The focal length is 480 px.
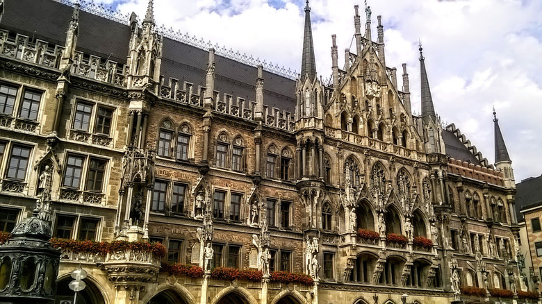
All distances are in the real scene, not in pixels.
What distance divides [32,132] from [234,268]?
12.1 metres

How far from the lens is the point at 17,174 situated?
21.8 m

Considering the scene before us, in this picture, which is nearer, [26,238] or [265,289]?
[26,238]

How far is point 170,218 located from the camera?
987 inches

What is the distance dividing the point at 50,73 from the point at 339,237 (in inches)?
751

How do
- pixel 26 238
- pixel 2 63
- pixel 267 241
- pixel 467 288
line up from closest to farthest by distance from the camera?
pixel 26 238 → pixel 2 63 → pixel 267 241 → pixel 467 288

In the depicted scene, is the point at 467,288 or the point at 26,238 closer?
the point at 26,238

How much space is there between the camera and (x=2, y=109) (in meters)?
22.2

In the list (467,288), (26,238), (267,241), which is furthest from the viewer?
(467,288)

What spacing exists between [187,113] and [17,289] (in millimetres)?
18030

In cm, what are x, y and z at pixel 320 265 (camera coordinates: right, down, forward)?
(299, 683, 2875)

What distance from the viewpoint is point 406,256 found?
32.0 m

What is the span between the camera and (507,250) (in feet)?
136

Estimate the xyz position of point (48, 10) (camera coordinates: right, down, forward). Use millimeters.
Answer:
(-13055, -8289, 28016)

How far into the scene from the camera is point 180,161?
86.9ft

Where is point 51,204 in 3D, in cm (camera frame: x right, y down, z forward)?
(-999, 238, 2170)

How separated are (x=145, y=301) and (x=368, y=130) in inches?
802

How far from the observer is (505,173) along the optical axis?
147 feet

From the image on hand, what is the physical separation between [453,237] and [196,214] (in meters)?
22.3

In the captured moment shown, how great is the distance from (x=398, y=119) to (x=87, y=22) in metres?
23.0

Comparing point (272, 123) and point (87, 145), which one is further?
point (272, 123)

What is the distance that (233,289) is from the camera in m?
25.3

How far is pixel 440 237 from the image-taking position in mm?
35156
